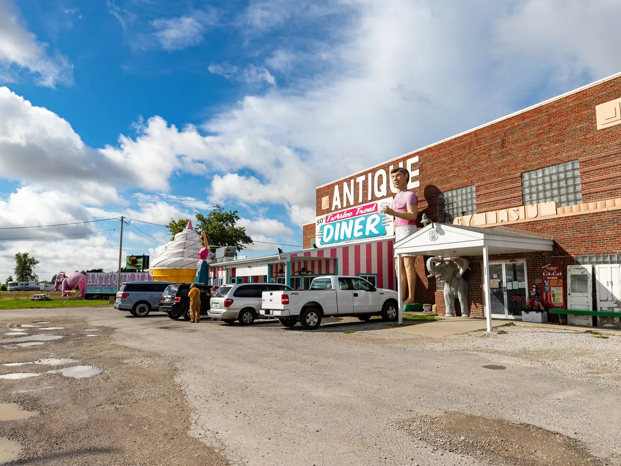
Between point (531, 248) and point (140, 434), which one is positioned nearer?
point (140, 434)

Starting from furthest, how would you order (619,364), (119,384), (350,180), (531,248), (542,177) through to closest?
(350,180) > (542,177) > (531,248) > (619,364) > (119,384)

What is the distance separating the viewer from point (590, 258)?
1508cm

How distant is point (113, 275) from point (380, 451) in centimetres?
4866

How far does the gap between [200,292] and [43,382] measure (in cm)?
1372

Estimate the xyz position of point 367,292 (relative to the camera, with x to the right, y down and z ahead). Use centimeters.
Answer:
(214, 224, 1711)

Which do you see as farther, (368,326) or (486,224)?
(486,224)

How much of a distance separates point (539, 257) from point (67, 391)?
15572 millimetres

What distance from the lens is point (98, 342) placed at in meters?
13.0

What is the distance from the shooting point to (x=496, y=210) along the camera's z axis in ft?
67.4

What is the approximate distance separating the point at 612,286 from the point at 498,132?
29.4 ft

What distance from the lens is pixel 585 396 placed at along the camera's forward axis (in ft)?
21.2

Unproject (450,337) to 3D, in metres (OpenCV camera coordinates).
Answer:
(4.08, 3.05, 13.18)

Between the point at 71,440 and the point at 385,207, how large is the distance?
18.2 meters

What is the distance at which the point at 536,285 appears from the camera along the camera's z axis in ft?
54.5

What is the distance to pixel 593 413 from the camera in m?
5.61

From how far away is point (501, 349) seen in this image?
1090 centimetres

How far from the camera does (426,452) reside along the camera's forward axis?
4361mm

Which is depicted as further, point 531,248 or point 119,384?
point 531,248

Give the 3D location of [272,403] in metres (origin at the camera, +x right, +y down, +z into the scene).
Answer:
(-0.51, 2.30, 6.14)

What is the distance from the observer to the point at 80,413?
5.82 m

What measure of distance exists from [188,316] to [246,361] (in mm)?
13434

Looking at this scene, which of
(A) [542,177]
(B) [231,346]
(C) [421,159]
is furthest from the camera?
(C) [421,159]
